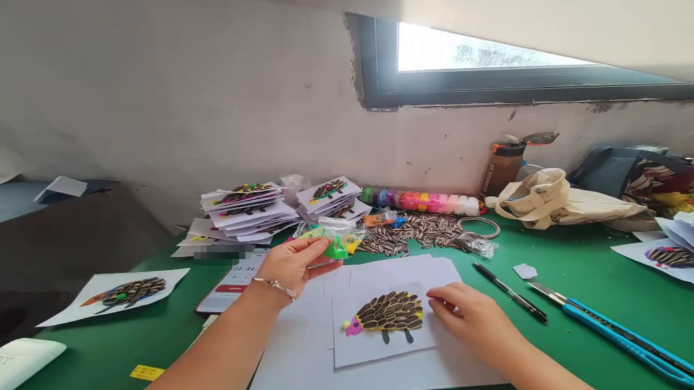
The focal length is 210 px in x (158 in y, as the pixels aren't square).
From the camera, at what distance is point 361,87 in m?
0.472

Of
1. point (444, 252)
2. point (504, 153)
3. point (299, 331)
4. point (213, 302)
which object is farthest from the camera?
point (504, 153)

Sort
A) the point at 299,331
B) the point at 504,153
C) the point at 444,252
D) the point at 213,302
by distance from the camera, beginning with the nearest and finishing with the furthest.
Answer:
the point at 299,331 → the point at 213,302 → the point at 444,252 → the point at 504,153

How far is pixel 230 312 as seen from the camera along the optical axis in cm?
23.8

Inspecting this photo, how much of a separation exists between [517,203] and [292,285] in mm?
505

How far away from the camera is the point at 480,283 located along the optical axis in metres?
0.333

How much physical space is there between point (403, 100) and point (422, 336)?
1.886 feet

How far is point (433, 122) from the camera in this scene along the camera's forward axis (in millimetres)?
500

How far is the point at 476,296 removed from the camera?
0.248m

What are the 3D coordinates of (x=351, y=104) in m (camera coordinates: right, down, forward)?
(0.013, -0.278, 0.498)

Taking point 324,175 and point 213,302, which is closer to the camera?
point 213,302

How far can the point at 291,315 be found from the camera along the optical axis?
334 mm

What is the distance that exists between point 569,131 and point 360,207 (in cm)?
58.0

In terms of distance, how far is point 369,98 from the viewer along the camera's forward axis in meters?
0.485

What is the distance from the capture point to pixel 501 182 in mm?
506

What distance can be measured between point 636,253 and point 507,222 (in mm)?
224

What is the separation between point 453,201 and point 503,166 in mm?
172

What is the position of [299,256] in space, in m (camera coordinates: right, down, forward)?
(-0.058, 0.104, 0.283)

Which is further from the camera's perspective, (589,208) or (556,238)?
(556,238)

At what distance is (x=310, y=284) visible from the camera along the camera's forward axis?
383 mm

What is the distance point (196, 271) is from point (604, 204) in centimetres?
99.9

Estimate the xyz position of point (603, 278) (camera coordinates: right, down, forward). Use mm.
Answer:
(435, 188, 306)

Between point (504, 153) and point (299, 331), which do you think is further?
point (504, 153)
